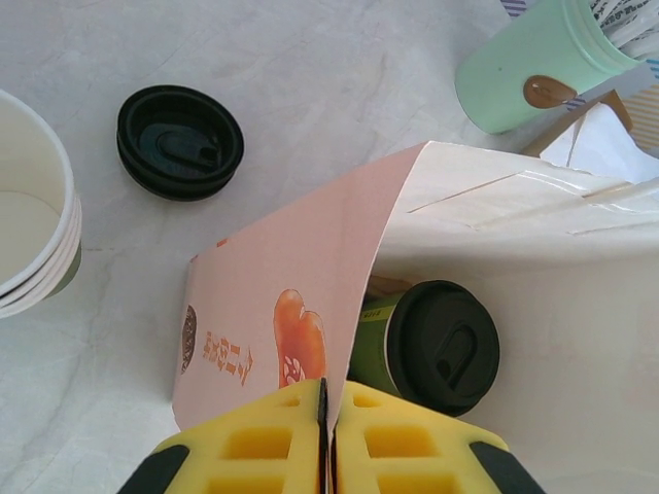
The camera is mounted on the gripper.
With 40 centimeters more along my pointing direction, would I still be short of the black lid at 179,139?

no

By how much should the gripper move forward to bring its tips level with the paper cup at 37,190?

15.2 centimeters

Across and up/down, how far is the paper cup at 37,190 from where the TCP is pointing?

left: 16.4 centimeters, then up: 0.2 centimeters

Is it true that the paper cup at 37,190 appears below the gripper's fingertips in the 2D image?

no

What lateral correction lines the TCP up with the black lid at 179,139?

left: 11.2 centimeters

